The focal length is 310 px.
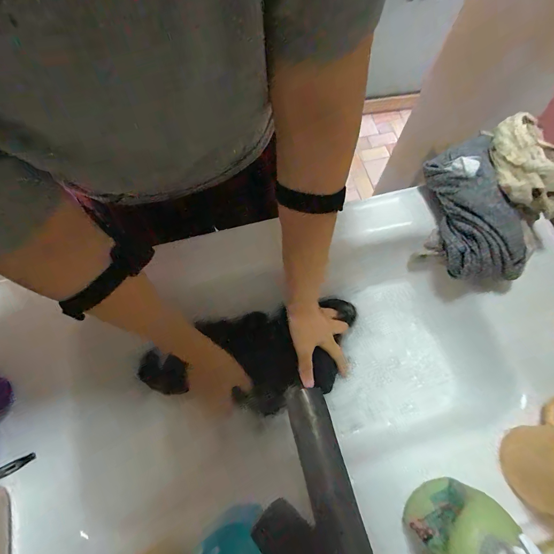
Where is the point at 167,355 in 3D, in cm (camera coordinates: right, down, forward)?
(-16.0, 11.5, 44.5)

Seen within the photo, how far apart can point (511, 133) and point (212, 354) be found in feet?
1.64

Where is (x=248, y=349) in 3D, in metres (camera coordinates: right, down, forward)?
(-0.041, 0.107, 0.450)

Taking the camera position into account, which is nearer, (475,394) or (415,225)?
(475,394)

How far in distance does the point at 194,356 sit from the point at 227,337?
0.181 ft

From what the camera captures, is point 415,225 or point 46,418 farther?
point 415,225

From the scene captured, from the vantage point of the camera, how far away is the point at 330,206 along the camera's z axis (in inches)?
13.06

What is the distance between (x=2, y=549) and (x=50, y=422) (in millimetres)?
130

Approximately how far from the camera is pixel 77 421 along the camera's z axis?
1.305 ft

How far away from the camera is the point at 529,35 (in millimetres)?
394

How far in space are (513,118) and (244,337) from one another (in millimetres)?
463

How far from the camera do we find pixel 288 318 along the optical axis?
17.02 inches

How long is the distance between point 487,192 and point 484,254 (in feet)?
0.26

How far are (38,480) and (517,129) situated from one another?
0.73 m

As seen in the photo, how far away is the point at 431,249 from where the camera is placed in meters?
0.47

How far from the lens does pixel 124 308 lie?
446 millimetres

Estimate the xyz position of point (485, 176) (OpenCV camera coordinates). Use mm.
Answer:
(279, -135, 409)

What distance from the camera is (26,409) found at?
0.39 meters

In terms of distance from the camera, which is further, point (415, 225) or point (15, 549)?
point (415, 225)

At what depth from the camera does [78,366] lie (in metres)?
0.42

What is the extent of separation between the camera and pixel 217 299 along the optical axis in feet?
1.50
